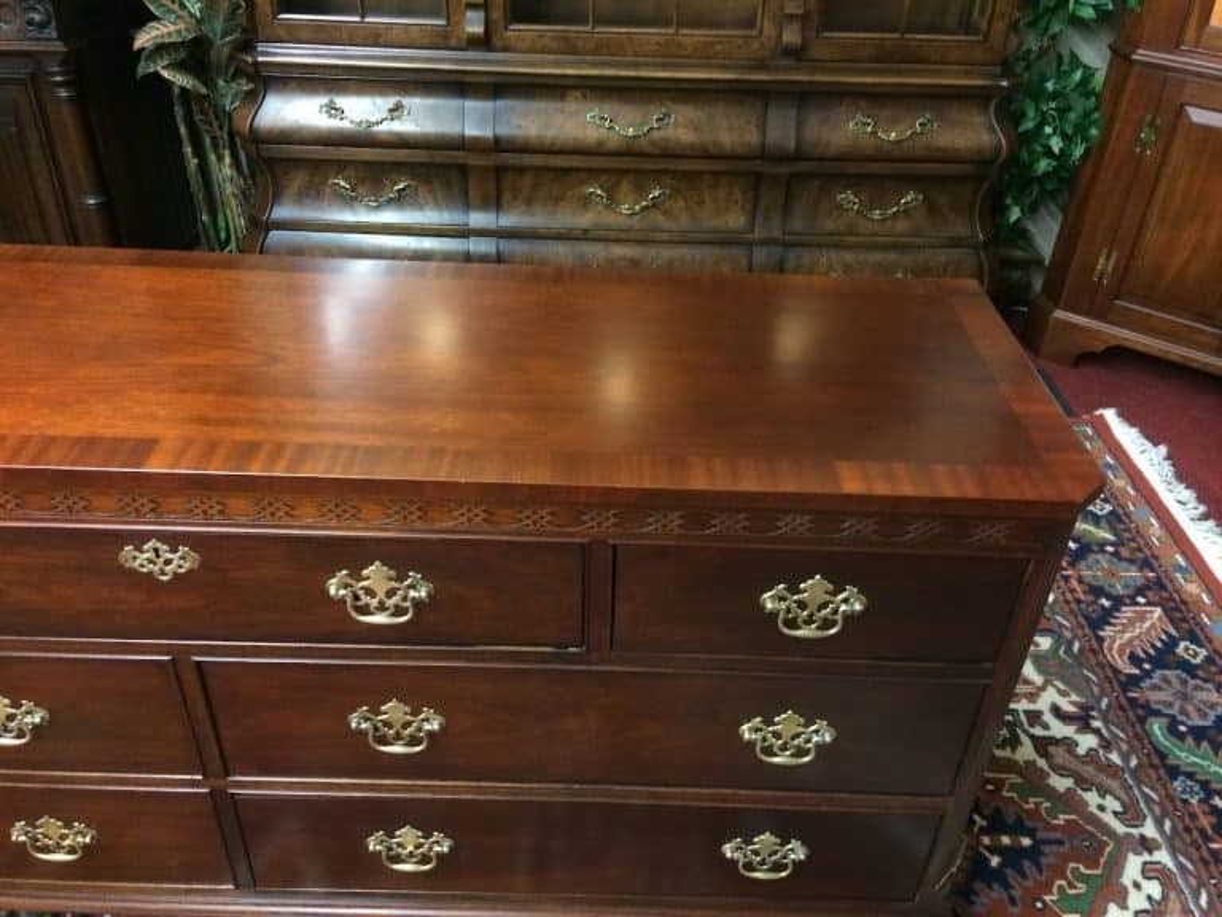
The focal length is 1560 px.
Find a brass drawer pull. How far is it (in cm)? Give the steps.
Position in the image: (813, 608)
Edge pixels: (764, 610), (866, 605)
Span in the image = √((866 − 764)² + (610 − 605)²) = 102 px
Actual span ≈ 10.6 cm
Distance from the camera = focal length × actual span ÷ span in the image = 1560 × 10.6 ÷ 102 = 162.1 cm
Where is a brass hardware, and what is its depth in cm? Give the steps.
Position in the image: (379, 594)
Edge pixels: (326, 591), (431, 597)
Span in the image = √((431 − 326)² + (597 − 591)²) = 105 px
Actual span ≈ 10.9 cm
Distance from the camera = focal length × actual span ÷ span in the image = 1560 × 10.9 ÷ 105 = 161.9 cm
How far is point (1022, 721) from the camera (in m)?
2.251
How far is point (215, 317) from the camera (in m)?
1.838
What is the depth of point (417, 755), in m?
1.741
